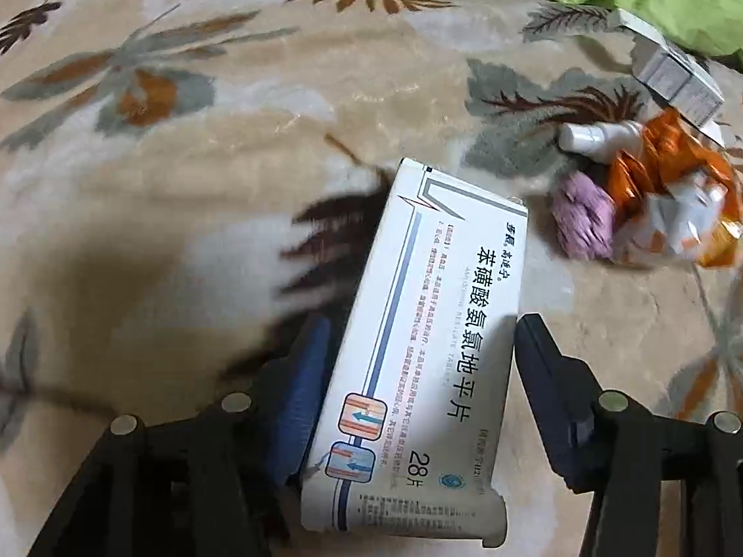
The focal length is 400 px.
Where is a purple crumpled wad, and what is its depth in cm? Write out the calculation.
Pixel: (581, 216)
Edges: (582, 172), (582, 260)
Apparent size = 260 - 172 = 88 px
Actual size ≈ 3.6 cm
Distance from the camera = focal length * actual size / apparent size = 400 * 3.6 / 88 = 16.4 cm
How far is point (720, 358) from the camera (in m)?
0.154
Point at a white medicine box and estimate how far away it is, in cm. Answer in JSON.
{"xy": [419, 340], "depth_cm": 11.0}
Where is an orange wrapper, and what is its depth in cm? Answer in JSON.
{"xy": [670, 188], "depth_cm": 14.0}
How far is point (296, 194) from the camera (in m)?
0.145
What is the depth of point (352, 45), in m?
0.205
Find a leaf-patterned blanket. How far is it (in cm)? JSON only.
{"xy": [164, 150], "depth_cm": 13.9}
